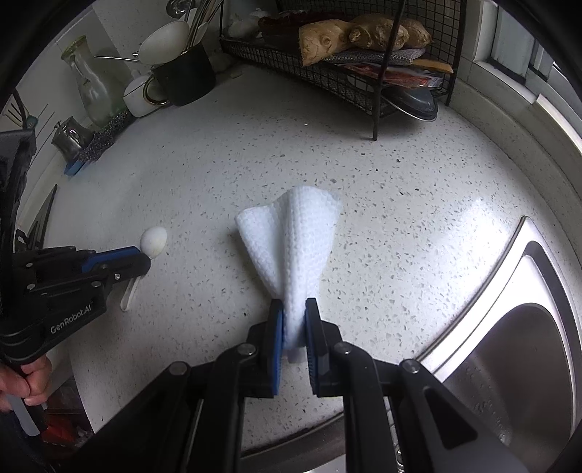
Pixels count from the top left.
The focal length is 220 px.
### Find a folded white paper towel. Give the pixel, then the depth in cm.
(291, 240), 12.8 cm

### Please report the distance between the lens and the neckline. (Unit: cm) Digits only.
Neckline not visible.

